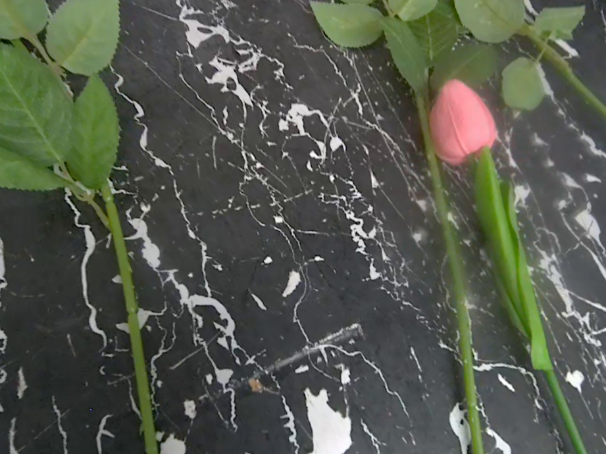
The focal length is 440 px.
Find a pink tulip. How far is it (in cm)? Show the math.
Pixel: (462, 125)
Edges: (439, 91), (475, 152)
Size in pixels = sqrt((475 - 439)^2 + (152 - 91)^2) = 71 px
Actual size: about 4.0 cm
Depth = focal length * actual size / size in pixels = 440 * 4.0 / 71 = 24.8 cm
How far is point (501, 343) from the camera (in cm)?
24.9
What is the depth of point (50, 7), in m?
0.274
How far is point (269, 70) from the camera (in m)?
0.286
